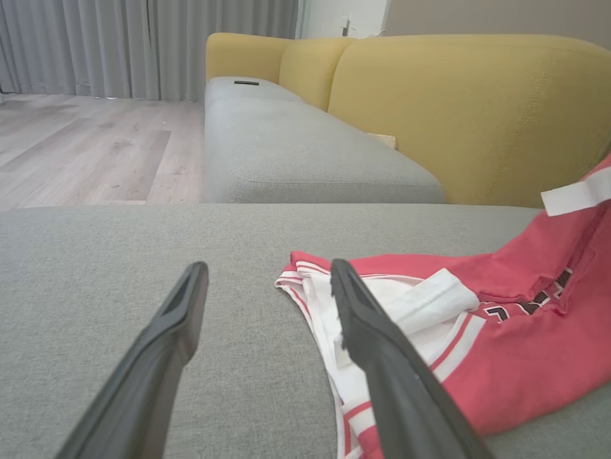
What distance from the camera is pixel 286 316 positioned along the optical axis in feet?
0.834

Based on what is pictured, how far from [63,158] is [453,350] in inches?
74.69

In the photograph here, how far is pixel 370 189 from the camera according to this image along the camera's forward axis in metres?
0.728

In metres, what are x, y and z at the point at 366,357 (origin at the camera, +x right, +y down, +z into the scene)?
(0.015, 0.032, 0.078)

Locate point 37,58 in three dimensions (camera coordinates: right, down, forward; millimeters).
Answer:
(-2681, -1730, 2785)

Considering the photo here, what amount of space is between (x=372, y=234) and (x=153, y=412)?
362mm

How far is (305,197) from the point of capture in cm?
67.5

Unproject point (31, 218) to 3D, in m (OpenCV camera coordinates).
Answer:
(-0.343, -0.014, 0.346)

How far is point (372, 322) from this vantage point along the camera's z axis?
0.077m

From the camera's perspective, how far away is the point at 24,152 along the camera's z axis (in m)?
1.482

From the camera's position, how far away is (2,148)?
148.2 centimetres

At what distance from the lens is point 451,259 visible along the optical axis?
0.330m

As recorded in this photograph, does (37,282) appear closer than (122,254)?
Yes

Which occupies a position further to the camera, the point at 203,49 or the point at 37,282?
the point at 203,49

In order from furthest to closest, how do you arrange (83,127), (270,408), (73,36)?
(73,36) → (83,127) → (270,408)

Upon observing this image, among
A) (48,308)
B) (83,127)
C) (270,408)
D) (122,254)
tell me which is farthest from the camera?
(83,127)

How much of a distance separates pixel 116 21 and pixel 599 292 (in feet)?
12.910

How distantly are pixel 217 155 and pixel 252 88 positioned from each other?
1.095m

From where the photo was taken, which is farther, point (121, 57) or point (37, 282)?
point (121, 57)

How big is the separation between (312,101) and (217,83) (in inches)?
28.50

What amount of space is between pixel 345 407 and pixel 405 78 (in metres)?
1.095

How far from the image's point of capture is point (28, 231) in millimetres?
316

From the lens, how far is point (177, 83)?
10.824 ft
